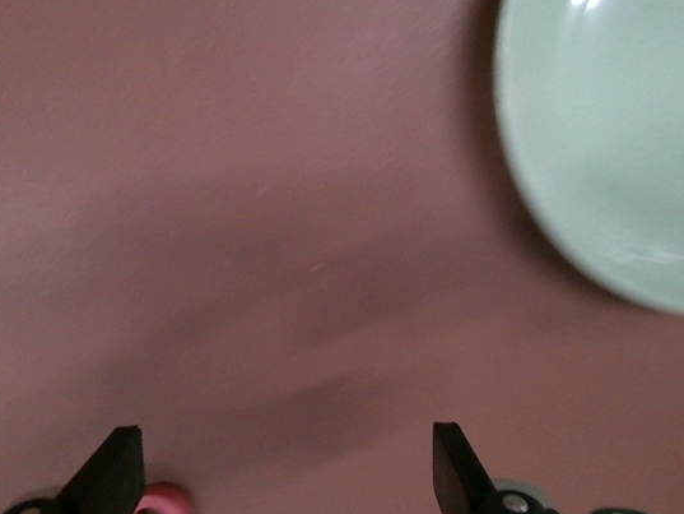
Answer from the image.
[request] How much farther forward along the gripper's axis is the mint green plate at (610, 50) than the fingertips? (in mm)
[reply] Around 40 mm forward.
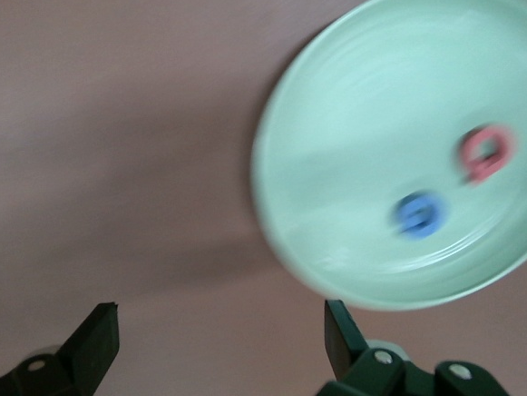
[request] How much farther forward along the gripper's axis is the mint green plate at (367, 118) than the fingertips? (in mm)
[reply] Around 65 mm forward.
